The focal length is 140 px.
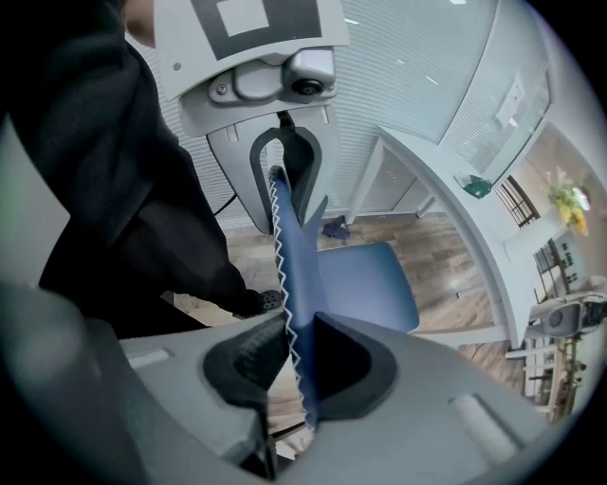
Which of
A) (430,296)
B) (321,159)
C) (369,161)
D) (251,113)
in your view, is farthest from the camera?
(430,296)

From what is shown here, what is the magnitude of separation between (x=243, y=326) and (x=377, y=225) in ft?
4.578

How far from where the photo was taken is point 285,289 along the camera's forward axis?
0.105 metres

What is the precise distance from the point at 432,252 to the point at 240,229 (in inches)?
71.23

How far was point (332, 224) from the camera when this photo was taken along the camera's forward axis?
1186 millimetres

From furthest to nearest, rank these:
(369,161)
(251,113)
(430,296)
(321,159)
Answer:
(430,296)
(369,161)
(321,159)
(251,113)

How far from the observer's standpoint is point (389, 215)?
133.2 cm

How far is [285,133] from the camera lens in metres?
0.097

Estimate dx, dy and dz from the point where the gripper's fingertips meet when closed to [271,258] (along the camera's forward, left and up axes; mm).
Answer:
(896, 227, -63)

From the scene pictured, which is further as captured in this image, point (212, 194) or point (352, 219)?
point (352, 219)

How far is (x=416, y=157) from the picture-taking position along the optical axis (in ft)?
1.402

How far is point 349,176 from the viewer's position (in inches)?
34.36

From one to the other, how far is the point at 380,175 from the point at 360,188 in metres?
0.193

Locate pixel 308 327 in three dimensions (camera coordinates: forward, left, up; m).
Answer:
(0.095, -0.003, -0.062)

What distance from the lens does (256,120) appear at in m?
0.074

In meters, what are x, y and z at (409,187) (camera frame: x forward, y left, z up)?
(1.037, -0.910, 0.477)

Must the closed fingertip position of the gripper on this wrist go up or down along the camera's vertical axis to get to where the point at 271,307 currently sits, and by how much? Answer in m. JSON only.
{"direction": "down", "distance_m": 0.344}

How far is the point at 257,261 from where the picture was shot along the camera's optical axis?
3.220 feet

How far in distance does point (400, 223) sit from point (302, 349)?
1.581 meters

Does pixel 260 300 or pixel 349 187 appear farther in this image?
pixel 349 187

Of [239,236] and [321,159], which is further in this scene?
[239,236]

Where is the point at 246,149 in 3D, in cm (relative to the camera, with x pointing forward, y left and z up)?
(8.3, 4.0, 6.3)

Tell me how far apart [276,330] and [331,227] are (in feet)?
3.691

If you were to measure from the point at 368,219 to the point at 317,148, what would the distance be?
52.26 inches

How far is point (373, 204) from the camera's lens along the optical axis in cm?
117.1

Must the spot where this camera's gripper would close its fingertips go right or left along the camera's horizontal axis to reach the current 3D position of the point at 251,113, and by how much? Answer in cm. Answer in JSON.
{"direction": "left", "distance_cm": 2.6}

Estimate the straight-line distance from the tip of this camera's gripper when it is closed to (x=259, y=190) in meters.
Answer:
0.098
